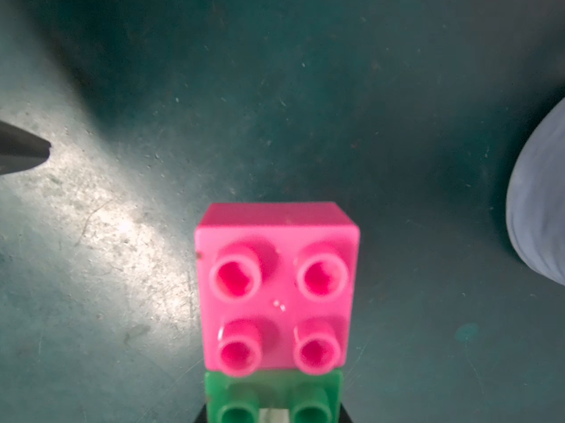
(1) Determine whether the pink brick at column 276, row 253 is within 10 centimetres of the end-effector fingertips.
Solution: yes
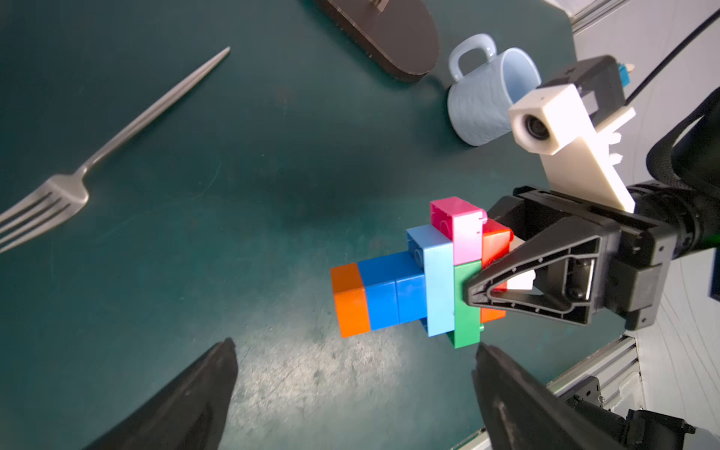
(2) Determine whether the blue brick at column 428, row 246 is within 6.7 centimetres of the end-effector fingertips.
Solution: no
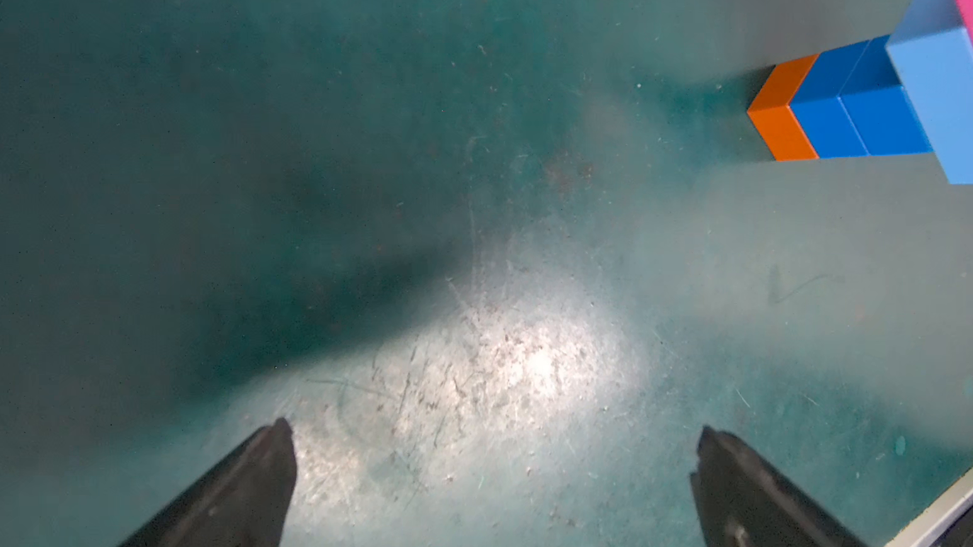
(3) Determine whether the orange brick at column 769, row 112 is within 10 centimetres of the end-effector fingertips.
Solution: no
